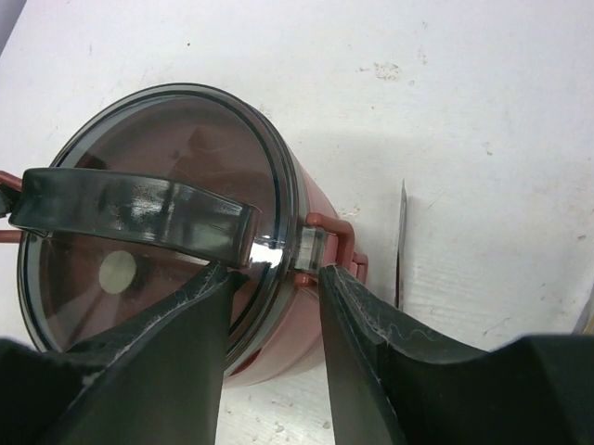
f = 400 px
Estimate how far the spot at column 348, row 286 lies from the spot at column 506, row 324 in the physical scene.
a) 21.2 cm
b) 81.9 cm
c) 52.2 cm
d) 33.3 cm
a)
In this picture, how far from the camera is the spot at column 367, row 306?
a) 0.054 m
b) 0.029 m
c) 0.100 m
c)
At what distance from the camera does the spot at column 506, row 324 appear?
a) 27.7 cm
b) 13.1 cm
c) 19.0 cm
a)
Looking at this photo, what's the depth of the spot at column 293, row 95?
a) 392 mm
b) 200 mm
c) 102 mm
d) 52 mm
a)
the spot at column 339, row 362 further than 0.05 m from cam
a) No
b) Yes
b)
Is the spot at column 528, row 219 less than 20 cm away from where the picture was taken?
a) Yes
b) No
b)
